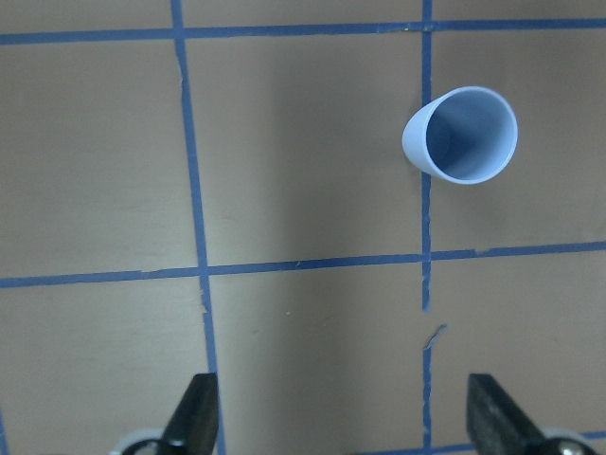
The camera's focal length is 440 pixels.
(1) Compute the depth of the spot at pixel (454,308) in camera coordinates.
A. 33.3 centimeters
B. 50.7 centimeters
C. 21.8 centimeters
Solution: B
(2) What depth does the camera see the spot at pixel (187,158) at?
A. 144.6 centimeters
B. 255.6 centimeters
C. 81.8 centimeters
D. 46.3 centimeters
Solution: D
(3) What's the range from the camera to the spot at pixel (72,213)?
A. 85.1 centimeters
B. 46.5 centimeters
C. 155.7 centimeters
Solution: B
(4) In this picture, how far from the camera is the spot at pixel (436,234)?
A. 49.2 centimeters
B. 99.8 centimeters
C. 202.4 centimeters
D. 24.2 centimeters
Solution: A
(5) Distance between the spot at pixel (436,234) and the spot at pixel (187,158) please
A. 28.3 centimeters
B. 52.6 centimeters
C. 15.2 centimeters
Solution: A
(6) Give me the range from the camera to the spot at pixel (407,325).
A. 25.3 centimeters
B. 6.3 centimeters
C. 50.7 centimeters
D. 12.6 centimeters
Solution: C
